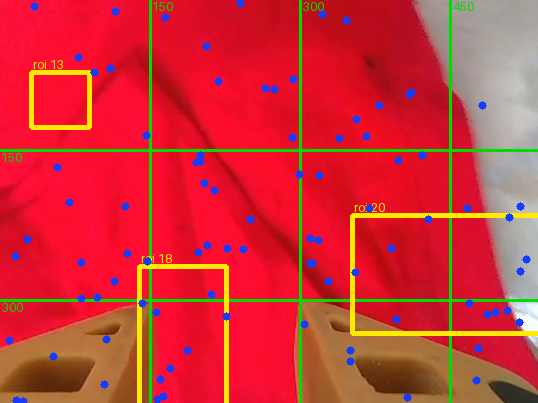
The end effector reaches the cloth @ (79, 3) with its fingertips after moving 2 inches left, 2 inches up and 4 inches forward.
